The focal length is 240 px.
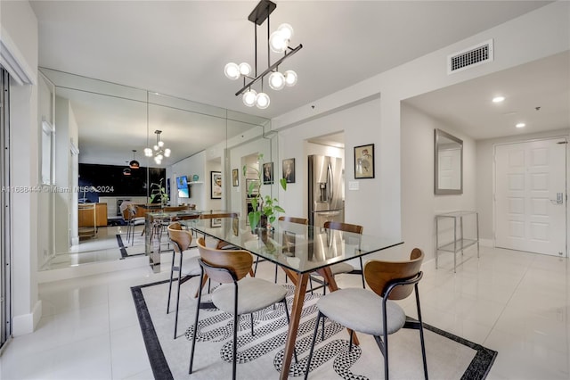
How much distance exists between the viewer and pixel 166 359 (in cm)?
160

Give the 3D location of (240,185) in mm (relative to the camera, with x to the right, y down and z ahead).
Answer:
(-999, -109, 5320)

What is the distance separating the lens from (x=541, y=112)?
3.35 meters

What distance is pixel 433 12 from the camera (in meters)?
2.07

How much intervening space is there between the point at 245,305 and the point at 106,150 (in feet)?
11.9

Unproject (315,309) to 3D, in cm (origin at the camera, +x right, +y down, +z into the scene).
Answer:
(29, 114, 230)

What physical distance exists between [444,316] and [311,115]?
11.0ft

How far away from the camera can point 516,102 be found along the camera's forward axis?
300 cm

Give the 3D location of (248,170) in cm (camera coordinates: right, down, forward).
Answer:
(-88, -46, 570)

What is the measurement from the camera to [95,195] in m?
3.57

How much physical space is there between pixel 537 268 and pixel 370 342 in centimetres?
345

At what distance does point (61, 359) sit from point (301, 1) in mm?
3153

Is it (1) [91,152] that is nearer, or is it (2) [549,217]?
(1) [91,152]

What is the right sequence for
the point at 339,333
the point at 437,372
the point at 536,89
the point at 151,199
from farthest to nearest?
the point at 151,199 → the point at 536,89 → the point at 339,333 → the point at 437,372

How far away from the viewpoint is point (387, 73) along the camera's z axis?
3.07 metres

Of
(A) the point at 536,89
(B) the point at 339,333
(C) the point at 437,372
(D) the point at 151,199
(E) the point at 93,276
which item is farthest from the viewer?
(D) the point at 151,199

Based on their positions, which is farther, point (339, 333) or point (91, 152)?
point (91, 152)

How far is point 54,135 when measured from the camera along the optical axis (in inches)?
122

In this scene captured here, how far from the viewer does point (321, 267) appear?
1.31m

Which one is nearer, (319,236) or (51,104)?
(319,236)

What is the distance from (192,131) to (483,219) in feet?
20.0

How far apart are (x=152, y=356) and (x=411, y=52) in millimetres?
3657

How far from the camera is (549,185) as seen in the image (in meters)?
4.19
